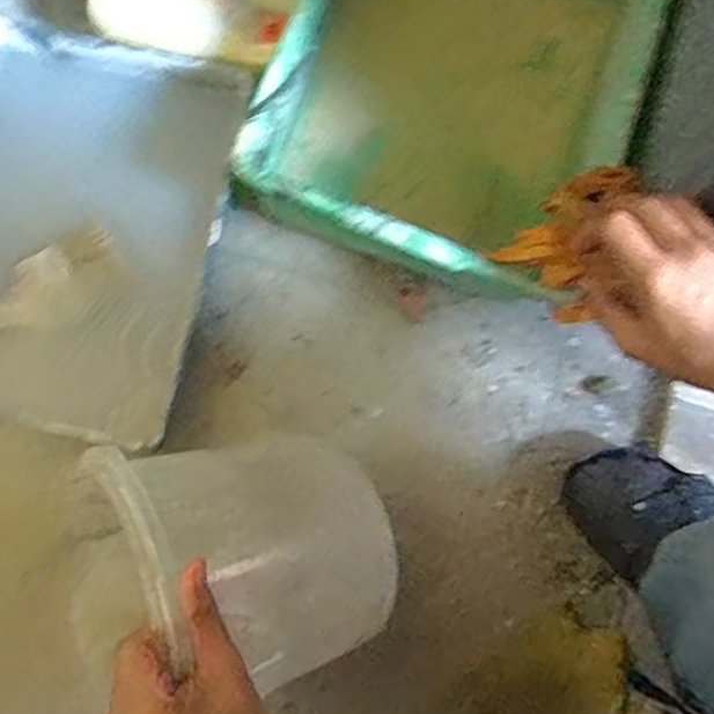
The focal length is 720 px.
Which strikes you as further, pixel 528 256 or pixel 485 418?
pixel 485 418

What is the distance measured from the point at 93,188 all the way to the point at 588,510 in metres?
0.56

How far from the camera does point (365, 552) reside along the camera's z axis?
1.715 ft

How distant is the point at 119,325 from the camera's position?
66.4cm

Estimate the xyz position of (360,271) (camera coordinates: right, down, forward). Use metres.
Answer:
(0.003, -0.085, 0.714)

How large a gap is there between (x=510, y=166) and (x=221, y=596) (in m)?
0.52

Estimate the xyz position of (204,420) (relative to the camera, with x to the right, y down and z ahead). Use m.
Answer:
(-0.148, 0.061, 0.690)

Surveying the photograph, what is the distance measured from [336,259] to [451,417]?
7.56 inches

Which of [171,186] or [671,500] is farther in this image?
[171,186]

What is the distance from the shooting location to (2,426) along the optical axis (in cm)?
63.2

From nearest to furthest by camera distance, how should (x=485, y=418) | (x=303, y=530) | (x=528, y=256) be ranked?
(x=303, y=530) → (x=528, y=256) → (x=485, y=418)

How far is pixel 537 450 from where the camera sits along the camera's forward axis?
70.2 cm

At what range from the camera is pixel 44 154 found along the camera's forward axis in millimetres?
682

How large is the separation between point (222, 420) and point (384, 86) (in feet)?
1.27

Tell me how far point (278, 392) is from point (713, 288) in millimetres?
393

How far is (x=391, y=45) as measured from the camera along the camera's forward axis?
29.20 inches

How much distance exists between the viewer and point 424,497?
2.308ft

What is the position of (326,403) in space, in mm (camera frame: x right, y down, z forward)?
(-30, 46, 714)

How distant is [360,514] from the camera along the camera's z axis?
534mm

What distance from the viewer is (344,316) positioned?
71.7 cm

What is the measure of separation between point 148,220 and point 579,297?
420 millimetres

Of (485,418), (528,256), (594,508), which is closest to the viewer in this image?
(528,256)
